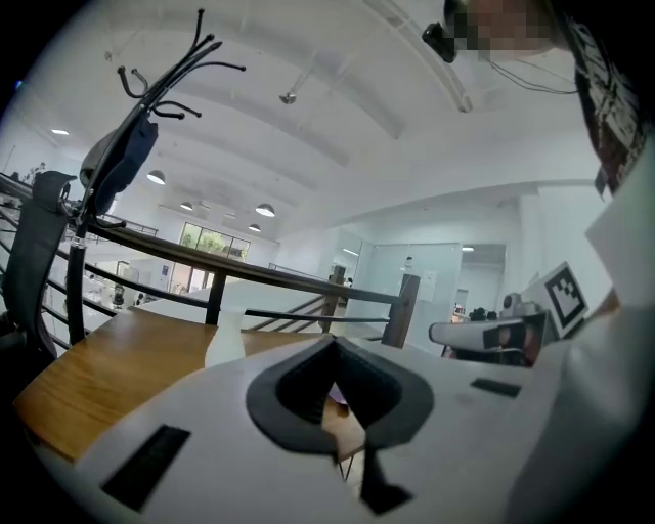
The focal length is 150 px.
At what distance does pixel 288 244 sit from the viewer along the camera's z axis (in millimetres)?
5428

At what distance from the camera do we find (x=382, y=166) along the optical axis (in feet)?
7.44

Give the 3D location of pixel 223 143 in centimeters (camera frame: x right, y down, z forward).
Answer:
(-266.3, -297.4, 290.5)

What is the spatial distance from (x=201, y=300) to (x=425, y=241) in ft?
12.68

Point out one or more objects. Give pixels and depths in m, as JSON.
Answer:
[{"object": "pot", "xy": [226, 334], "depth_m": 0.293}]

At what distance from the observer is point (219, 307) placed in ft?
2.06

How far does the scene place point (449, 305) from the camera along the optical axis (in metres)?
2.49

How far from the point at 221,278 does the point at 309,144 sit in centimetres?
328.8

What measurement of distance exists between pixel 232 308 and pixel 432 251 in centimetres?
373.6

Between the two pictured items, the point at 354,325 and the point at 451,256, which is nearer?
the point at 451,256

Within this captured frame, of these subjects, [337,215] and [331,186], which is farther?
[331,186]

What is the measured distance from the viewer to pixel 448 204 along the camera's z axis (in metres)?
1.47

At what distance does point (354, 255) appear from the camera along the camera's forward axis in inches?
172.01

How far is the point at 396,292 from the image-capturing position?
355.4 centimetres

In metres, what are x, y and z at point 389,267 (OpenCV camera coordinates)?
(1.606, 0.186, 3.908)

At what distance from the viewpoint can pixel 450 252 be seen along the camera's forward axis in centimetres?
269.7

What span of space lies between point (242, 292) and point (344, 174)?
10.207 ft

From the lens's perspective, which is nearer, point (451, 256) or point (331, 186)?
point (451, 256)
